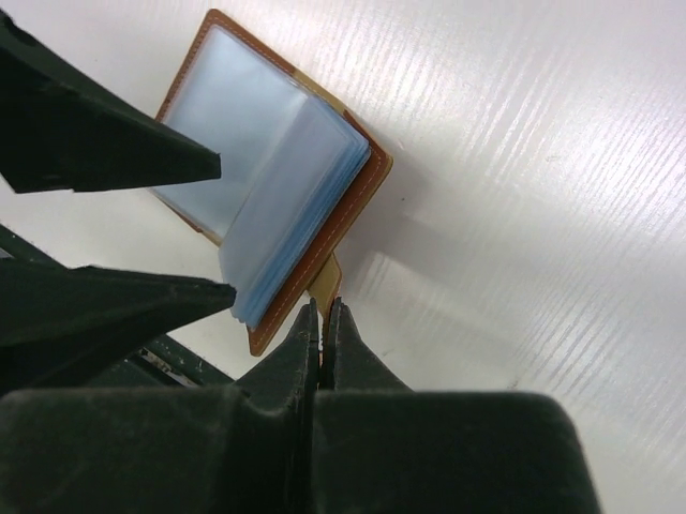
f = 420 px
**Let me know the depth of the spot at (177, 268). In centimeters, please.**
25.5 centimeters

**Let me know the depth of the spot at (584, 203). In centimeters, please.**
17.7 centimeters

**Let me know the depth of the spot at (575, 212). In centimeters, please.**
17.9 centimeters

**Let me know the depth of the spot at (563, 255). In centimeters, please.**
18.3 centimeters

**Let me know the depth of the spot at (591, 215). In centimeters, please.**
17.7 centimeters

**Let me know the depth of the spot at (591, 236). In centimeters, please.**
17.9 centimeters

